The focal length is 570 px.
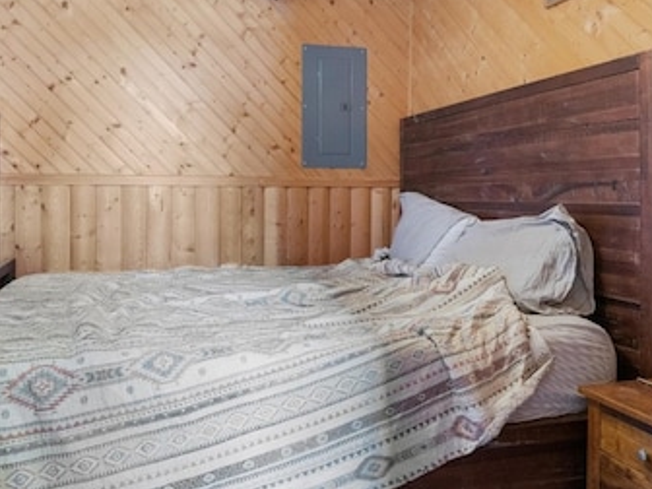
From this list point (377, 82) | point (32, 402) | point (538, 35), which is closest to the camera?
point (32, 402)

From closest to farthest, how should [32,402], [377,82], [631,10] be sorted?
[32,402], [631,10], [377,82]

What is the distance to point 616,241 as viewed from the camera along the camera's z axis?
2.10 meters

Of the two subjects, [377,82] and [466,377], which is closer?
[466,377]

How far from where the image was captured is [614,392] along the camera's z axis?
5.81 feet

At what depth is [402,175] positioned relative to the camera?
3.61 m

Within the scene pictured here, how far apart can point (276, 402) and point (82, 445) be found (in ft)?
1.59

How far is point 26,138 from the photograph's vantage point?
2.95m

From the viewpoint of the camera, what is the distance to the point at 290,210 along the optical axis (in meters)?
3.46

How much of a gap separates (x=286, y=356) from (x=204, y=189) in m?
1.92

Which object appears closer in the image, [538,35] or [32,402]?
[32,402]

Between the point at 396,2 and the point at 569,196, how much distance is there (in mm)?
1914

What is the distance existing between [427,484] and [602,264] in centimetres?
105

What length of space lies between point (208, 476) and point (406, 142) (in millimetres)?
2530

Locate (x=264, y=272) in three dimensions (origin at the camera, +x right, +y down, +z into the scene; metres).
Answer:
(-0.32, 0.14, 2.88)

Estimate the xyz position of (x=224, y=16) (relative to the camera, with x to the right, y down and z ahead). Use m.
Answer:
(-0.61, -1.35, 3.21)

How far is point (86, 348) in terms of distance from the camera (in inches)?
57.2

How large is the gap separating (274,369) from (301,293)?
64cm

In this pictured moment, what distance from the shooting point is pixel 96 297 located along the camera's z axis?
2.15m

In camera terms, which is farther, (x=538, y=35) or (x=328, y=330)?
(x=538, y=35)

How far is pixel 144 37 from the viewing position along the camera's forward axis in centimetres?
309

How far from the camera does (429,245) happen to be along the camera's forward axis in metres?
2.76

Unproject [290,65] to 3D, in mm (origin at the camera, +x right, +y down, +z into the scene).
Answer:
(-226, -1098, 3373)
